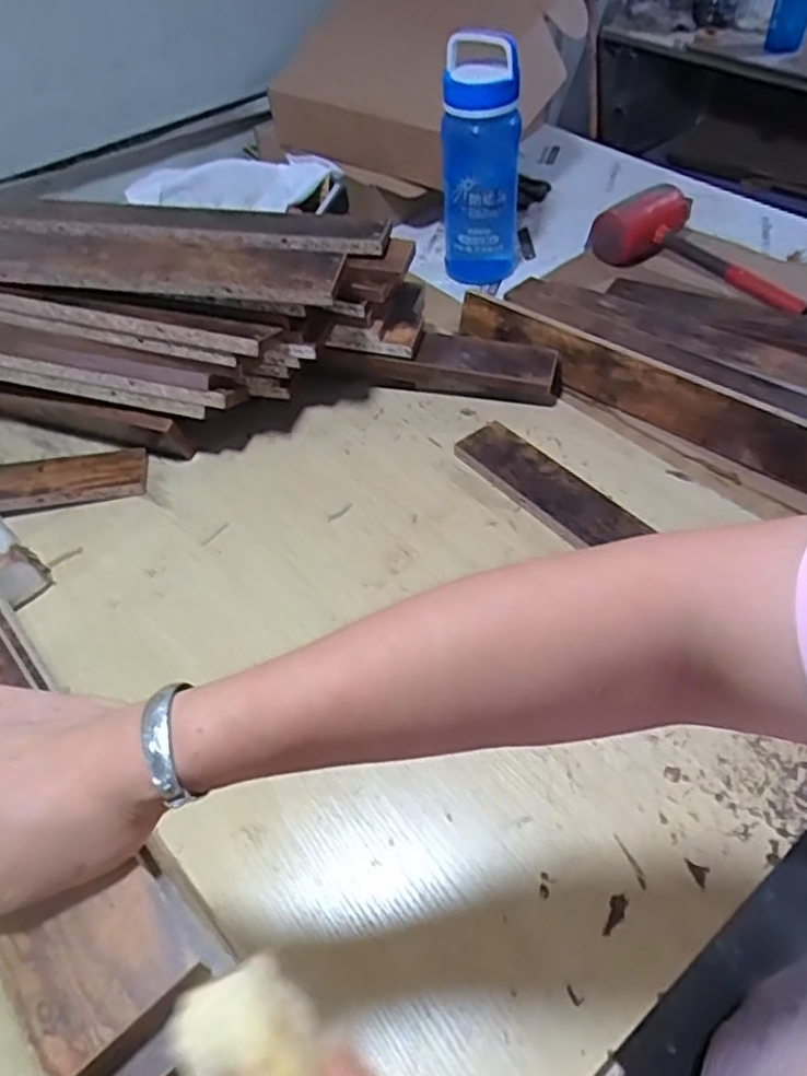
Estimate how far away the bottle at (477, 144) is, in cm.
93.6
